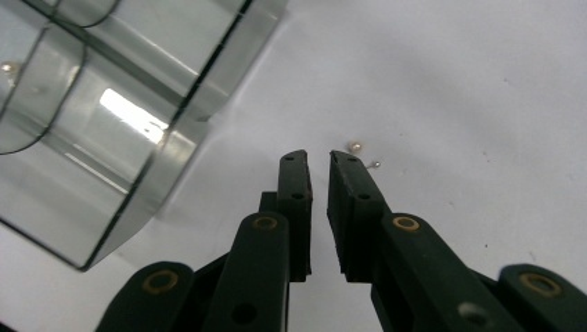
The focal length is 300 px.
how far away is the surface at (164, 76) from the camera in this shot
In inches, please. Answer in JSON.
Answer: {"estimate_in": 5.1}
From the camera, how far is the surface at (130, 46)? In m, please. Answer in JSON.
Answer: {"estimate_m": 0.128}
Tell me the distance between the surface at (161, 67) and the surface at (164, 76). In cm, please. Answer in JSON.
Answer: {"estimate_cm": 0.4}
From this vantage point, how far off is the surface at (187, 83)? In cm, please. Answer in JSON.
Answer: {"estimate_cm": 13.0}
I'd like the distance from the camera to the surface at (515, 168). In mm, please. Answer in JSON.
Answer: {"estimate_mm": 134}
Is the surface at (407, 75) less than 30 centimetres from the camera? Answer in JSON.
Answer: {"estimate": true}
